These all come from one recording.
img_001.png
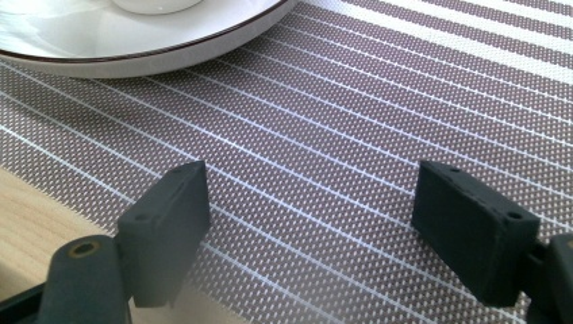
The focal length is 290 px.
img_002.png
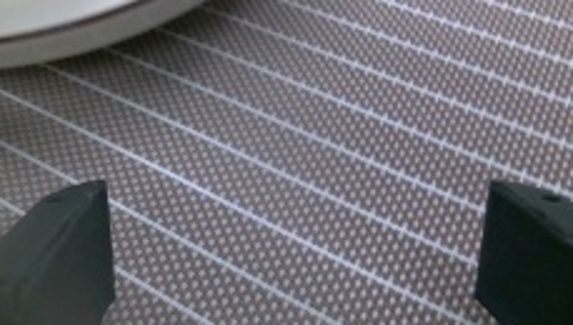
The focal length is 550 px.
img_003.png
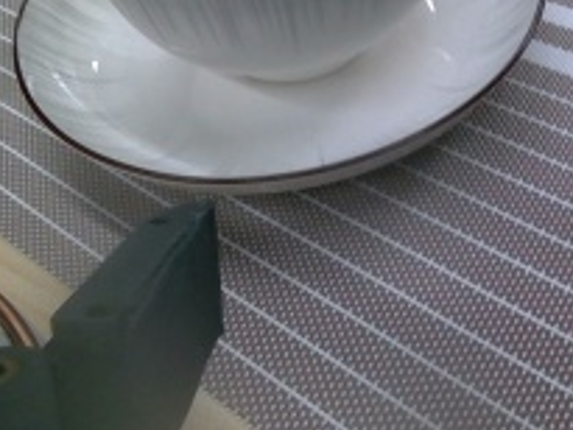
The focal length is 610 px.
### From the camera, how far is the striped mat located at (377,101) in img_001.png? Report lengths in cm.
I'd estimate 13.2 centimeters.

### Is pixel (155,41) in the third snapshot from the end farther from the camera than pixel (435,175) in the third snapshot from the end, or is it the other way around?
My answer is pixel (155,41) in the third snapshot from the end.

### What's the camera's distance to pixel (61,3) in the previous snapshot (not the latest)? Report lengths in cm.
14.7 centimeters or so.

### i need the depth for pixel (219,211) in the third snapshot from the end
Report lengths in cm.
Pixel (219,211) in the third snapshot from the end sits about 10.6 centimeters away.

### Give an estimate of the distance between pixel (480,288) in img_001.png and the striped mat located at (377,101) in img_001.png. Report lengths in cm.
I get 8.6 centimeters.

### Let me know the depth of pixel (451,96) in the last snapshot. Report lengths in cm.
18.9 centimeters from the camera.

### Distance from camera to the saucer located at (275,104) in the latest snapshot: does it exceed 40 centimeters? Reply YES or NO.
NO

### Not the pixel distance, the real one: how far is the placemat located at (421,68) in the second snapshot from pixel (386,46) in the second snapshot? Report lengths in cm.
Roughly 1.2 centimeters.

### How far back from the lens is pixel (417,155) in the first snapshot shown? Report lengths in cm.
Roughly 11.8 centimeters.

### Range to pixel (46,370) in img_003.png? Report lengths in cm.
That's 6.5 centimeters.

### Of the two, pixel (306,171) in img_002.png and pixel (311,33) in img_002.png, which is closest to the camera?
The closer one is pixel (306,171) in img_002.png.

